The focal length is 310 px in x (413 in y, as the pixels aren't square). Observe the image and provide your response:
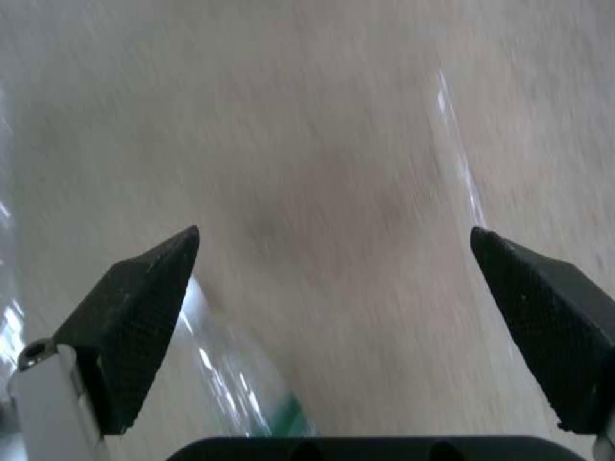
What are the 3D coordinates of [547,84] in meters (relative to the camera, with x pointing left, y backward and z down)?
(-0.312, -0.401, -0.144)

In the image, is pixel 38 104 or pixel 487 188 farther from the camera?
pixel 487 188

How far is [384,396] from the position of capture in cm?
26.2

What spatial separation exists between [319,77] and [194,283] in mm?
190

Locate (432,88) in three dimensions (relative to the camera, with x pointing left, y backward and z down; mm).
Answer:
(-139, -347, -121)

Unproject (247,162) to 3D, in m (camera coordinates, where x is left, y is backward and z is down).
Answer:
(0.054, -0.273, -0.045)

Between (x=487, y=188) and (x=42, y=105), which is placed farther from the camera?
(x=487, y=188)

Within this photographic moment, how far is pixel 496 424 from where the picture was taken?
28.2cm

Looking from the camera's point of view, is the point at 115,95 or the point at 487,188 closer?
the point at 115,95

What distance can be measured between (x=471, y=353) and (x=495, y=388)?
3.4 centimetres

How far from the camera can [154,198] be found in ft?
0.810

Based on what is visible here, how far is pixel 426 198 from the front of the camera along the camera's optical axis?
0.314 m

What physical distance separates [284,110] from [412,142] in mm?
136

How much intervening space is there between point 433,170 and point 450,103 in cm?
7.3

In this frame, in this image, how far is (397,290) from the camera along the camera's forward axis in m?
0.286

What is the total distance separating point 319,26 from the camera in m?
0.324

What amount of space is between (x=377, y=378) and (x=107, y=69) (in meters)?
0.301

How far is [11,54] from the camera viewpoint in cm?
24.1

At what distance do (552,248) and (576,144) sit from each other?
12.7 cm

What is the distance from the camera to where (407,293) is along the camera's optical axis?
287mm

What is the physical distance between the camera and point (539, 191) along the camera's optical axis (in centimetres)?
35.8
